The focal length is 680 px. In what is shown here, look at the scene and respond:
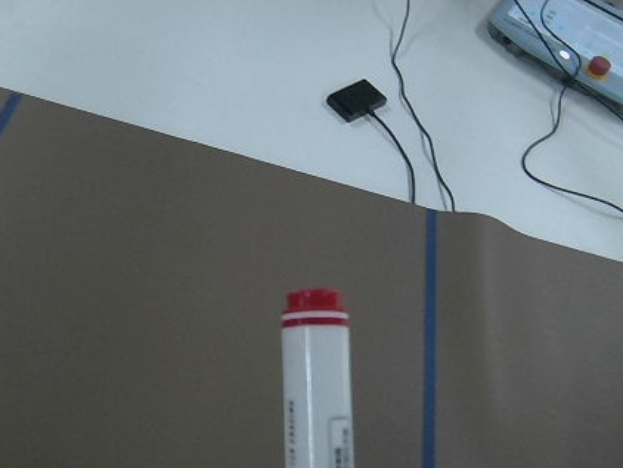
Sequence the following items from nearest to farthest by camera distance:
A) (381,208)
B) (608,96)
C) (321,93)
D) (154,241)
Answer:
1. (154,241)
2. (381,208)
3. (321,93)
4. (608,96)

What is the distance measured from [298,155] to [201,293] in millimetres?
326

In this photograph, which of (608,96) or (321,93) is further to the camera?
(608,96)

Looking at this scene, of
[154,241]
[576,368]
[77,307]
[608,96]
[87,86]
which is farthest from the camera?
[608,96]

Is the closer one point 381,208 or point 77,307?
point 77,307

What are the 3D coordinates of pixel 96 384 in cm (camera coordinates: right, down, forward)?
(-15.3, 10.7, 47.6)

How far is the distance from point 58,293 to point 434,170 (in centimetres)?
51.6

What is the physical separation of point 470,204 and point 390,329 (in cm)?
32.9

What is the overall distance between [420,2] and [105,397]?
0.835 m

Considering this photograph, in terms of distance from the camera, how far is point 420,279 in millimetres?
612

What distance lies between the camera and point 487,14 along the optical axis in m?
1.121

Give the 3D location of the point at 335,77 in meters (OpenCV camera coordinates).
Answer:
(0.032, -0.208, 0.933)

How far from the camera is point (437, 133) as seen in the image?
36.13 inches

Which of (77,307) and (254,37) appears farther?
(254,37)

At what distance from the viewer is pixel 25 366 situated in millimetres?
471

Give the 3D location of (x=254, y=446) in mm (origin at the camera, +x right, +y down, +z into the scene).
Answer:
(-40, 152, 480)

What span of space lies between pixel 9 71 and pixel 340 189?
1.386ft

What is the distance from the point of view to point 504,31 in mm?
1057

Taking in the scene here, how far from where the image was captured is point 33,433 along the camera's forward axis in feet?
1.458

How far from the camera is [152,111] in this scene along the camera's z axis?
808 mm

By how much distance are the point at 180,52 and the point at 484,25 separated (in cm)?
49.0

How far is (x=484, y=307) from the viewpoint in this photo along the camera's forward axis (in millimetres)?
614

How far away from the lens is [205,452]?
1.535ft
